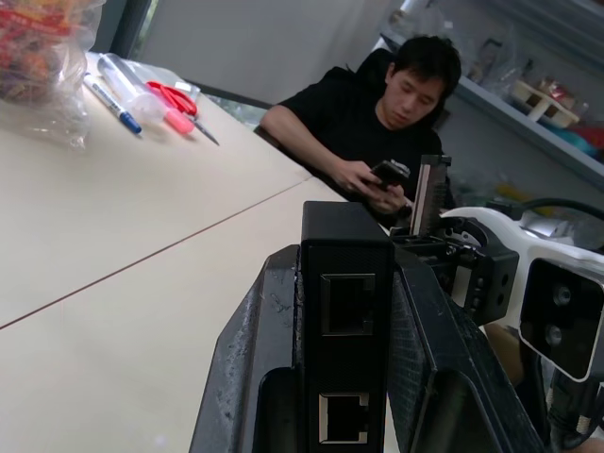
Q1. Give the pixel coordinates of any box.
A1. (346, 284)

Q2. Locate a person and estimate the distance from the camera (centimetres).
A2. (377, 113), 109.5 centimeters

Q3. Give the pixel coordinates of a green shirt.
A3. not found

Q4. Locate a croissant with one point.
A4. not in the image

